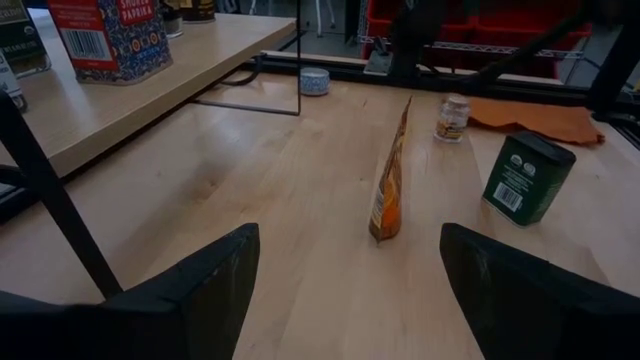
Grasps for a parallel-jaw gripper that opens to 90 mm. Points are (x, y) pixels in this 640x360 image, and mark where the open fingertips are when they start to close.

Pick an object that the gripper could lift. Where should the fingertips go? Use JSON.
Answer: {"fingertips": [[378, 160], [413, 169]]}

